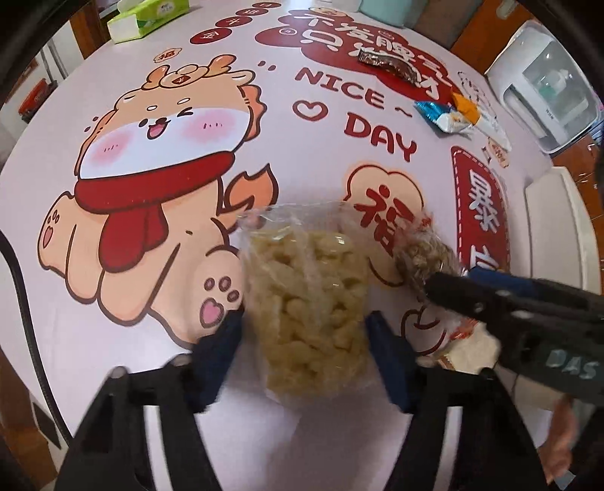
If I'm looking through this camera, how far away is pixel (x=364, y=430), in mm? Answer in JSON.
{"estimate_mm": 117}
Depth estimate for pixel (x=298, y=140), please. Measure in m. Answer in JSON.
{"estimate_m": 0.156}
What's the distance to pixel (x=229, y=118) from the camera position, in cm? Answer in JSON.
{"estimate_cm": 15.2}
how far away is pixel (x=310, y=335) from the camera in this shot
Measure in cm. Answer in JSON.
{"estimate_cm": 10.2}
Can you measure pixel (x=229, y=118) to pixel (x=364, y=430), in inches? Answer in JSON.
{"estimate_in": 9.6}
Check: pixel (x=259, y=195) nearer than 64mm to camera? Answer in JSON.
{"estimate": false}
